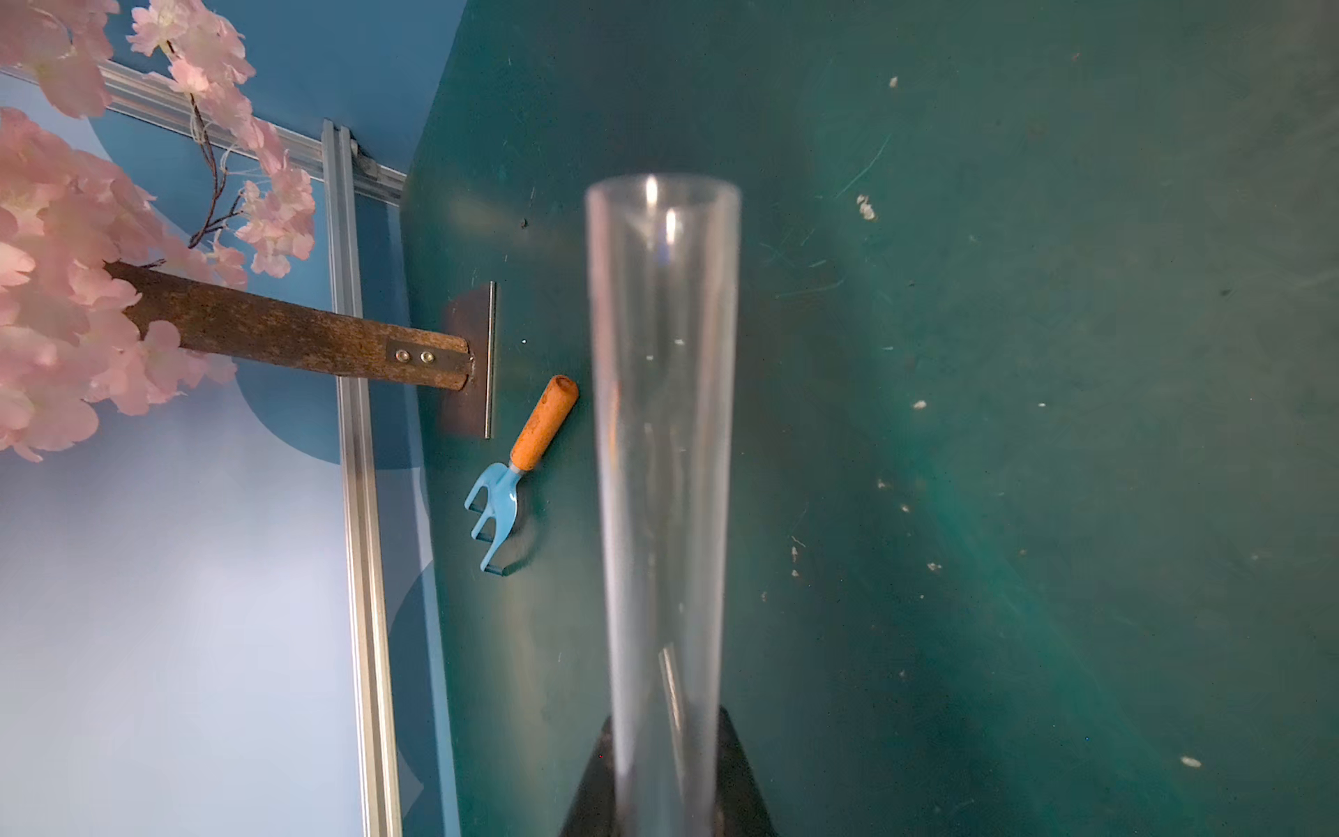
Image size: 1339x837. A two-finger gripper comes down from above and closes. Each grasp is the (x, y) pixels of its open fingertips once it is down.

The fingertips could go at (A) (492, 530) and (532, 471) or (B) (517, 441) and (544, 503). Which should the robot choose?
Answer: B

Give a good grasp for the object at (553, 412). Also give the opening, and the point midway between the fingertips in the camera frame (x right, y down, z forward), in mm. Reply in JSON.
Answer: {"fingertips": [[505, 455], [529, 543]], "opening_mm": 78, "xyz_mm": [-121, 37, 392]}

